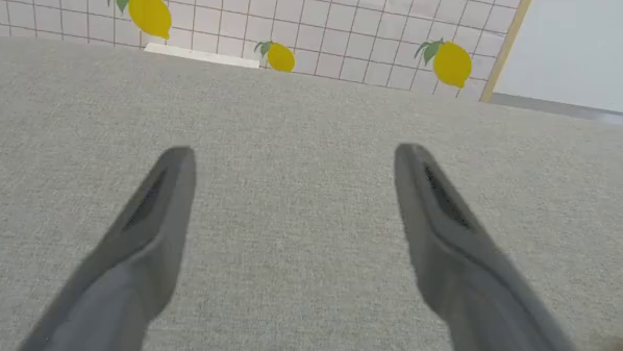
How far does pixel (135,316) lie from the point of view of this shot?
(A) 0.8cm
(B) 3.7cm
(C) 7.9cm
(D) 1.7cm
C
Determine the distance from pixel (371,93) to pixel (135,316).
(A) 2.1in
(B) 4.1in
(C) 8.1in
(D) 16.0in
D
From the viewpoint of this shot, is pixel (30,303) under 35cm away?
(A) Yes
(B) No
A
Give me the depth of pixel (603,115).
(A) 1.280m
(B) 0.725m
A
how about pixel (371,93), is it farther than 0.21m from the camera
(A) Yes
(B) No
A
